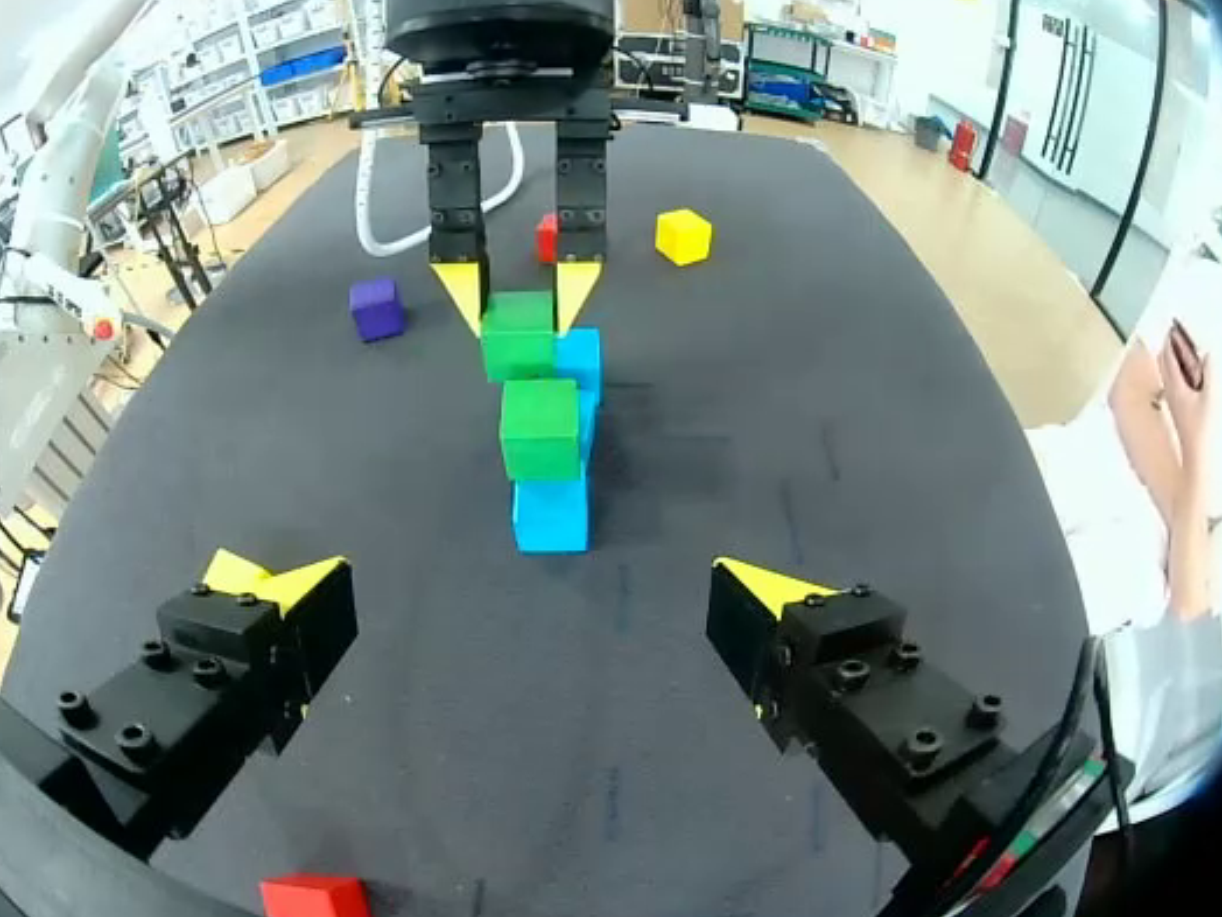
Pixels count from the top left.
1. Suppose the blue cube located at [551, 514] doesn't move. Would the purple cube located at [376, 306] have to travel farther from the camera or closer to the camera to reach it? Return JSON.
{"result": "closer"}
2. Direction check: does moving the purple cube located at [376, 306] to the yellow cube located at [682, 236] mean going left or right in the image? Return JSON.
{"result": "right"}
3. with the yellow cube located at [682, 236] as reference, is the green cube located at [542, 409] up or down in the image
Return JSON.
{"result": "down"}
